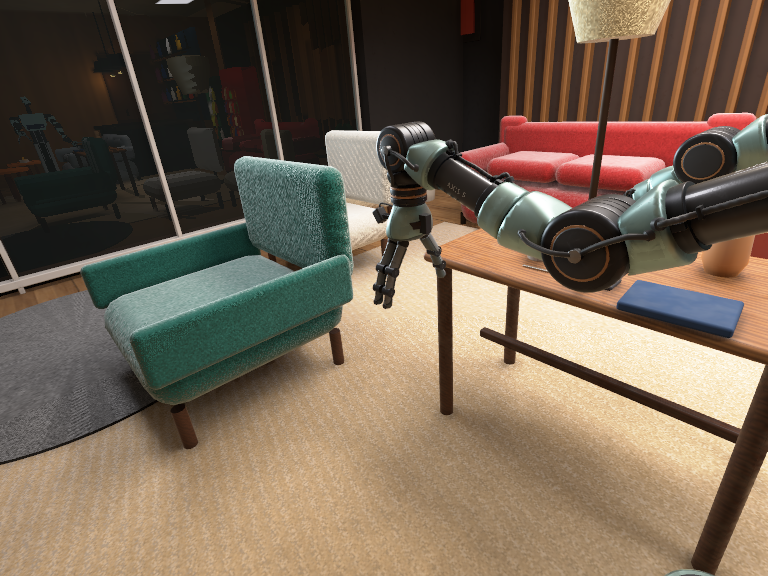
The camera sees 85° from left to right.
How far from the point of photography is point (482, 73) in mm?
6132

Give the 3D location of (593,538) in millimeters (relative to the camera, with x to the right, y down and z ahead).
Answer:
(657, 785, 1318)

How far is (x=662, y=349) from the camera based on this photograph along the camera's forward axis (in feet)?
7.108

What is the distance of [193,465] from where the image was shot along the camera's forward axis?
5.601ft

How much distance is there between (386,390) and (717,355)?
65.07 inches

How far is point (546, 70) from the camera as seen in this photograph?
4.849 m

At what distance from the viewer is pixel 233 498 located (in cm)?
155.1

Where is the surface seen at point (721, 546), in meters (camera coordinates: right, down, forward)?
(0.911, 0.698, 1.136)

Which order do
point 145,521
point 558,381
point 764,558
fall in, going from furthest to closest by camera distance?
point 558,381 → point 145,521 → point 764,558

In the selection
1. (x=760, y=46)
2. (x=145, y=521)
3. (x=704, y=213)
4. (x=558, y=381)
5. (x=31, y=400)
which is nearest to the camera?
(x=704, y=213)

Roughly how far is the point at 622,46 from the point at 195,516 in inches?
210.20

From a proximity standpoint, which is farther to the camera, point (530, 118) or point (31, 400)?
point (530, 118)

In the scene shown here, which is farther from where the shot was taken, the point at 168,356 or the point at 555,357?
the point at 555,357

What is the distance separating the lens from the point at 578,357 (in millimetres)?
2159

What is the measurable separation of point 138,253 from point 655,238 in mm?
2443

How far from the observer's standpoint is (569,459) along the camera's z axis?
5.230 feet

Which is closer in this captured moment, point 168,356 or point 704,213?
point 704,213

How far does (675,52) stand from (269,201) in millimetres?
4232

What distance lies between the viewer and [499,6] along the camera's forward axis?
5625mm

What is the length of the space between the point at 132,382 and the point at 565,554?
2.137m

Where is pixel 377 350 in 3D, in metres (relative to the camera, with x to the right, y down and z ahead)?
(-0.036, 0.350, 2.356)

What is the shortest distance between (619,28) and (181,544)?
309.7 centimetres

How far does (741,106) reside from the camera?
12.495ft
